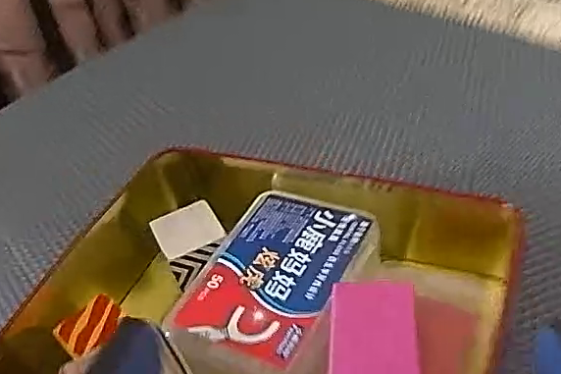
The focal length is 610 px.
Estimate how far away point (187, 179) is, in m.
0.287
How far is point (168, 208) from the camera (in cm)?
28.5
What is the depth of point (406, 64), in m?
0.417
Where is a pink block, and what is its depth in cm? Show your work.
Position in the image: (375, 352)
Endpoints: (330, 360), (420, 360)
Apparent size = 420 − 330 = 90 px
Actual size ≈ 2.9 cm
Distance from the camera = focal length × actual size / apparent size = 610 × 2.9 / 90 = 19.7 cm
